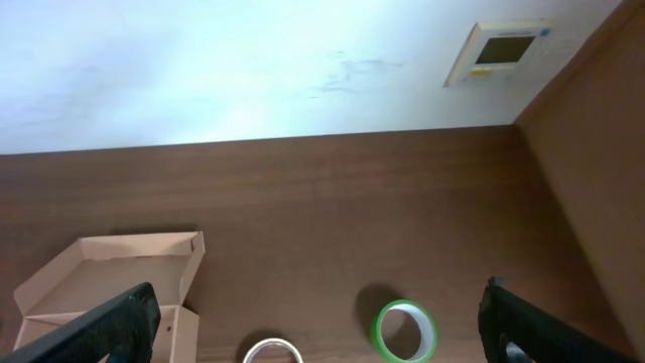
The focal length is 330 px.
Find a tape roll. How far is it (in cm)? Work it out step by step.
Pixel: (404, 306)
Edge pixels: (371, 331), (435, 331)
Size in pixels = 435 - 371 = 64 px
Physical size ≈ 9.4 cm
Depth = focal length * physical size / size in pixels = 330 * 9.4 / 64 = 48.5 cm
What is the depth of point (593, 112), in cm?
57.6
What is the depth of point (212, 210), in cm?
60.5
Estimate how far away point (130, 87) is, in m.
0.53
